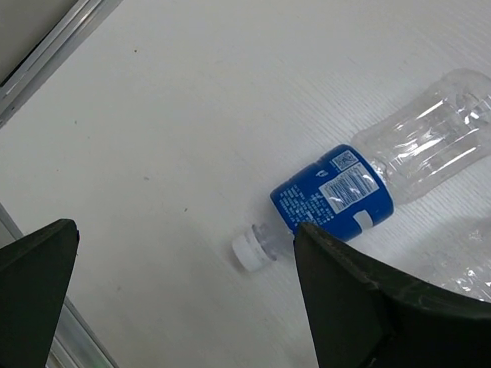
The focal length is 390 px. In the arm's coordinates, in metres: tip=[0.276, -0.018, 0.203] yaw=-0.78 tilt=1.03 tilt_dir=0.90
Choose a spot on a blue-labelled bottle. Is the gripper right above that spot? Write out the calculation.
Blue-labelled bottle: at (335, 192)
Where the gripper would land: (236, 234)
Error right in the picture ≈ 0.074 m
Error up in the picture ≈ 0.027 m
Picture right, in the arm's axes = (cos(yaw), sin(yaw)) = (cos(-0.78), sin(-0.78)) = (0.711, -0.703)
Picture up, in the arm's axes = (-sin(yaw), cos(yaw)) = (0.703, 0.711)
Move = error right · picture right + error up · picture up = 0.074 · (0.711, -0.703) + 0.027 · (0.703, 0.711) = (0.072, -0.033) m
Goal = tip + move = (0.276, -0.018) + (0.072, -0.033) = (0.348, -0.051) m
Length of the move = √(0.072² + (-0.033)²) = 0.079 m
Lined up (within 0.02 m)? 0.079 ≥ 0.02, so no
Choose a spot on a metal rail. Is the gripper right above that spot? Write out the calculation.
Metal rail: at (36, 72)
Where the gripper would land: (236, 234)
Error right in the picture ≈ -0.227 m
Error up in the picture ≈ 0.182 m
Picture right, in the arm's axes = (cos(yaw), sin(yaw)) = (cos(-0.78), sin(-0.78)) = (0.711, -0.703)
Picture up, in the arm's axes = (-sin(yaw), cos(yaw)) = (0.703, 0.711)
Move = error right · picture right + error up · picture up = -0.227 · (0.711, -0.703) + 0.182 · (0.703, 0.711) = (-0.033, 0.289) m
Goal = tip + move = (0.276, -0.018) + (-0.033, 0.289) = (0.243, 0.271) m
Length of the move = √((-0.033)² + 0.289²) = 0.291 m
Lined up (within 0.02 m)? 0.291 ≥ 0.02, so no
